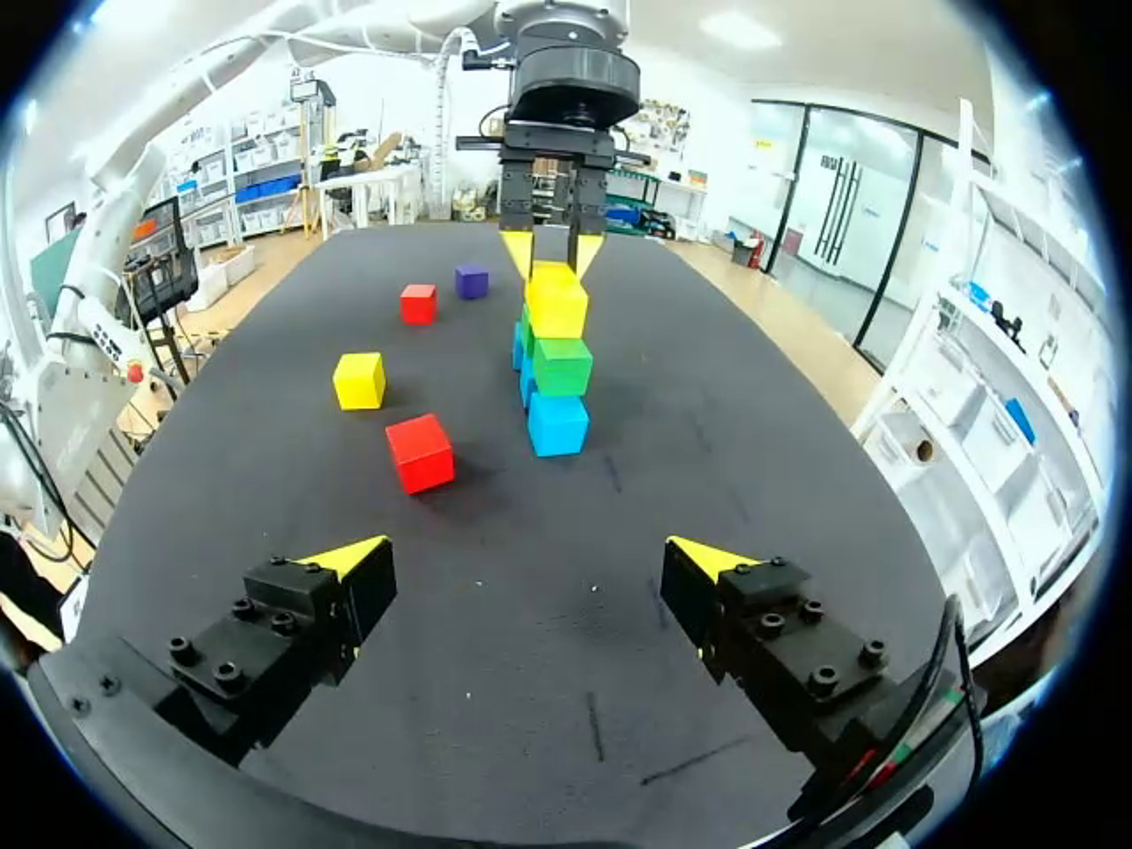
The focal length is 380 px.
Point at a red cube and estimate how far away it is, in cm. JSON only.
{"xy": [418, 441], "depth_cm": 19.6}
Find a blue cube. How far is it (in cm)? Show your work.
Position in the image: (556, 423)
Edges: (553, 455), (561, 399)
Span in pixels = √((561 − 553)² + (455 − 399)²) = 57 px
True span ≈ 3.6 cm
Depth = focal length × true span ÷ span in pixels = 380 × 3.6 ÷ 57 = 24.0 cm
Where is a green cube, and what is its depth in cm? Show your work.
Position in the image: (563, 361)
Edges: (562, 340), (562, 395)
Span in pixels = 395 − 340 = 55 px
True span ≈ 3.4 cm
Depth = focal length × true span ÷ span in pixels = 380 × 3.4 ÷ 55 = 23.5 cm
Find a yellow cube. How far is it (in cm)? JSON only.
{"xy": [359, 375], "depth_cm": 23.3}
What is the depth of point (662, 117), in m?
3.27
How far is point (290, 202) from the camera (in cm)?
301.0
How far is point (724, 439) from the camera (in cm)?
27.0
